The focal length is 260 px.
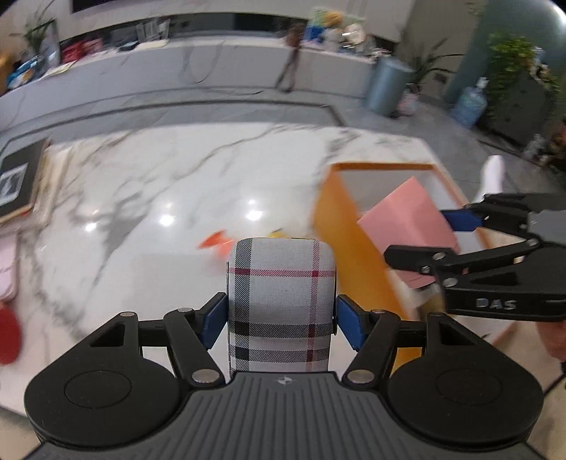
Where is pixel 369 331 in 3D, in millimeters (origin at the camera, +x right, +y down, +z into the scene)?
(34, 38, 97)

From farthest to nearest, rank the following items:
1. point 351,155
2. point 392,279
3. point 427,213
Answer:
point 351,155 → point 392,279 → point 427,213

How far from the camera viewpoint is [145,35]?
1.16m

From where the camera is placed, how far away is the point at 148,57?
3.829 ft

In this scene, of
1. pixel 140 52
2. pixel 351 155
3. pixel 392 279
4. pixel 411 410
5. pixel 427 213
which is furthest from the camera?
pixel 140 52

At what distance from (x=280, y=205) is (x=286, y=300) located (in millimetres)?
310

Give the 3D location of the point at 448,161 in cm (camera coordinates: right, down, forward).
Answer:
(110.3, -50.2, 148.3)

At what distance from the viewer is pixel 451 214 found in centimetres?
17.7

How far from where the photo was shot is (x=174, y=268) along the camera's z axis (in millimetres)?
339

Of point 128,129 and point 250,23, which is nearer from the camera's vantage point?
point 128,129

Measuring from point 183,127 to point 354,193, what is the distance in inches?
15.69

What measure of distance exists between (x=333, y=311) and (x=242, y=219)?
28.9cm

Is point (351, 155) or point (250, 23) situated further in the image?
point (250, 23)

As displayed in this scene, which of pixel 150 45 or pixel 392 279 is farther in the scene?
pixel 150 45

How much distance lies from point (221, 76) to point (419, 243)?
1685mm

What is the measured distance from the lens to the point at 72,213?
13.87 inches

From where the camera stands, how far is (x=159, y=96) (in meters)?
1.35

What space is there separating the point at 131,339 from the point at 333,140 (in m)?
0.59

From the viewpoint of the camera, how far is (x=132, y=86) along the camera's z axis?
128.7 cm

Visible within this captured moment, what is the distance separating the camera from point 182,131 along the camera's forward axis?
513 mm

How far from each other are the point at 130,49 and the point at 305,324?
6.033ft

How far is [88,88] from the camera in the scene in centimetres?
117.2

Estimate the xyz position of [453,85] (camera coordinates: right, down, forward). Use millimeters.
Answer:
(1651, -1467, 1869)
